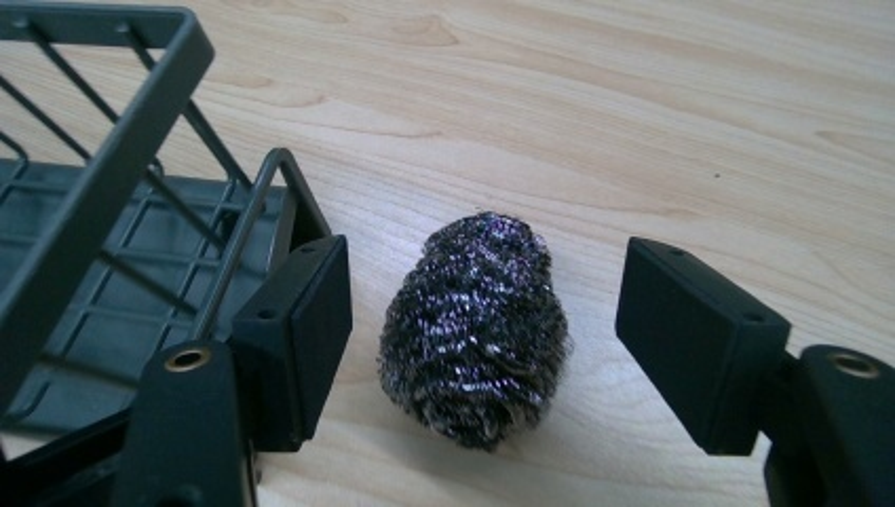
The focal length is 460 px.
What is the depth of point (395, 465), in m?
0.148
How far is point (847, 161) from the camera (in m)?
0.188
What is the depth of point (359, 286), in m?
0.179
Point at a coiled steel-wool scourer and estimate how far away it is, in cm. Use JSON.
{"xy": [473, 347], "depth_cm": 11.3}
